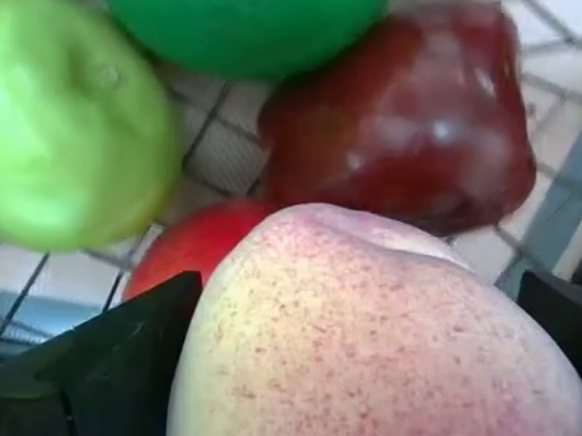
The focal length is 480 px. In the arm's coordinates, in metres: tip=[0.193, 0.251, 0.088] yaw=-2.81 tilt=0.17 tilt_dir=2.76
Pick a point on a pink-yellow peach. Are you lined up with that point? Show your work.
Pink-yellow peach: pixel (372, 340)
Going straight down, the gripper lands at: (334, 215)
Offset right in the picture: about -0.007 m (as if seen from straight overhead; perspective puts the point's pixel right of the landing spot)
Offset up in the picture: about 0.017 m (as if seen from straight overhead; perspective puts the point's pixel below the landing spot)
Picture right, in the arm's axes = (cos(yaw), sin(yaw)) = (cos(-2.81), sin(-2.81)) = (-0.946, -0.326)
Picture up, in the arm's axes = (-sin(yaw), cos(yaw)) = (0.326, -0.946)
Move = offset right * picture right + offset up * picture up = -0.007 * (-0.946, -0.326) + 0.017 * (0.326, -0.946) = (0.012, -0.014) m
Target = tip + move = (0.193, 0.251) + (0.012, -0.014) = (0.205, 0.237) m
Length of the move = sqrt(0.012^2 + (-0.014)^2) = 0.018 m
Lined up (within 0.02 m)? 0.018 < 0.02, so yes
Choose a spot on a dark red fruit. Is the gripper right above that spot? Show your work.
Dark red fruit: pixel (408, 105)
Going straight down, the gripper lands at: (334, 215)
Offset right in the picture: about 0.019 m
Offset up in the picture: about 0.034 m
Picture right, in the arm's axes = (cos(yaw), sin(yaw)) = (cos(-2.81), sin(-2.81)) = (-0.946, -0.326)
Picture up, in the arm's axes = (-sin(yaw), cos(yaw)) = (0.326, -0.946)
Move = offset right * picture right + offset up * picture up = 0.019 * (-0.946, -0.326) + 0.034 * (0.326, -0.946) = (-0.007, -0.038) m
Target = tip + move = (0.193, 0.251) + (-0.007, -0.038) = (0.186, 0.213) m
Length of the move = sqrt((-0.007)^2 + (-0.038)^2) = 0.039 m
Lined up (within 0.02 m)? 0.039 >= 0.02, so no
